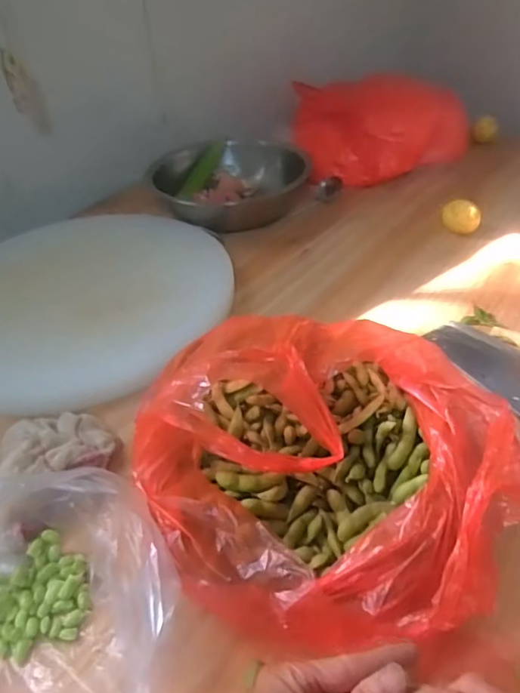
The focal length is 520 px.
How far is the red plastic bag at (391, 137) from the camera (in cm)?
96.8
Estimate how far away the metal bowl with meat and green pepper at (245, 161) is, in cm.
89.6
